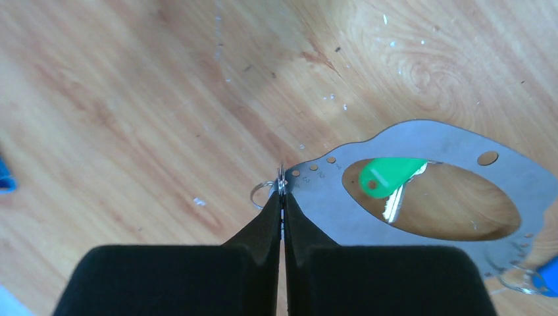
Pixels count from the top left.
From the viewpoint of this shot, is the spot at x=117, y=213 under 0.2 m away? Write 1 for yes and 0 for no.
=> 0
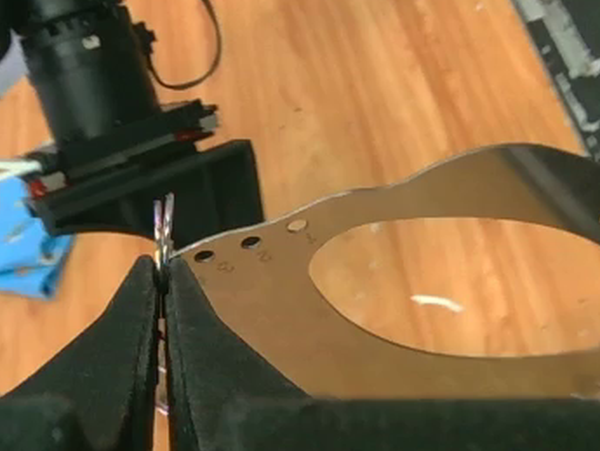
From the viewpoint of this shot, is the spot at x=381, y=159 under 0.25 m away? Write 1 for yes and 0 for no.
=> 0
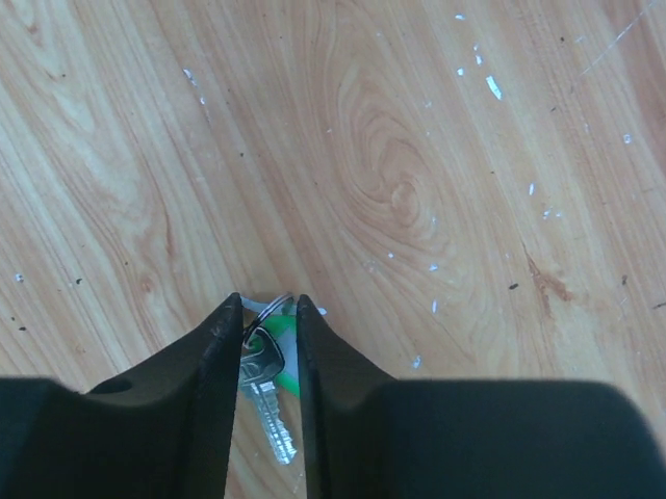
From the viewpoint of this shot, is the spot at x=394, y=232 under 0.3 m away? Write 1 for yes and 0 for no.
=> 1
